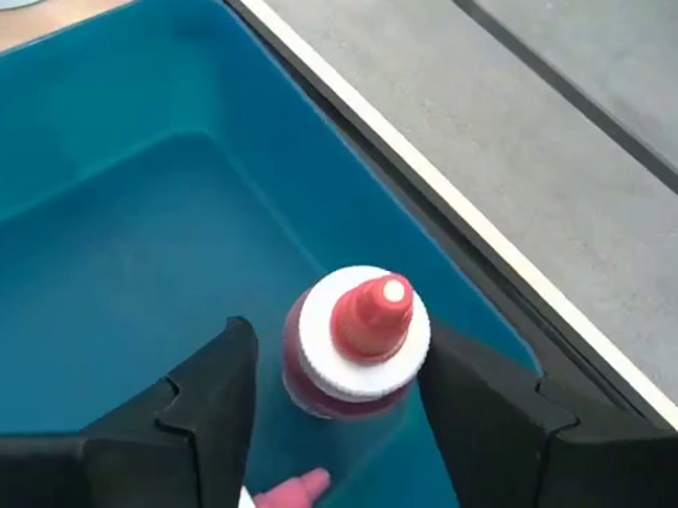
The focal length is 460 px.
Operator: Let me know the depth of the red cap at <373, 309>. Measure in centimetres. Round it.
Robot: 8
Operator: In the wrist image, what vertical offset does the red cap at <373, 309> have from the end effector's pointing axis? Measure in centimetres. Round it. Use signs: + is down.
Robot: -2
